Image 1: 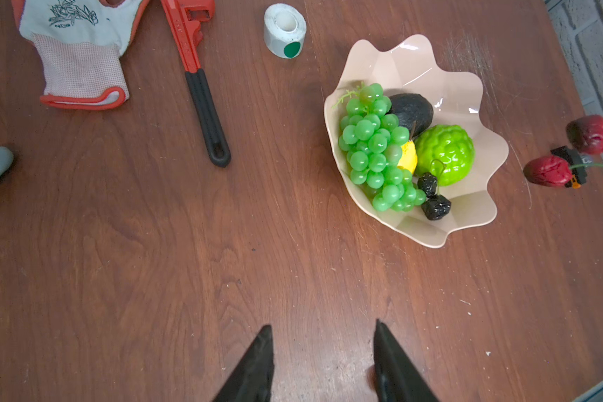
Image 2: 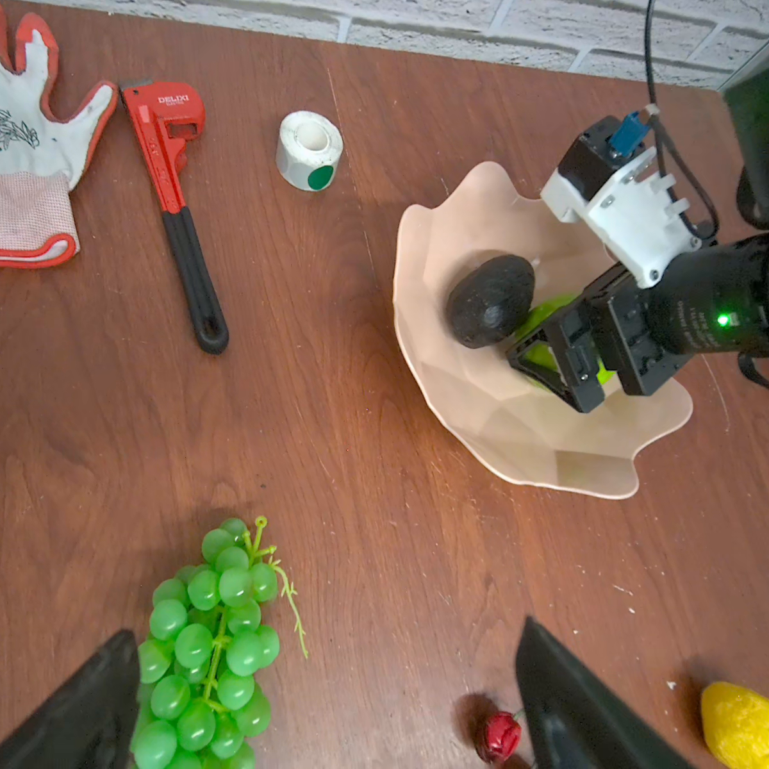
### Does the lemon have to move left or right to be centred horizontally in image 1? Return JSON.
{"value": "left"}

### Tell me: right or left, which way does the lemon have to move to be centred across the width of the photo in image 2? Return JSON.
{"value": "left"}

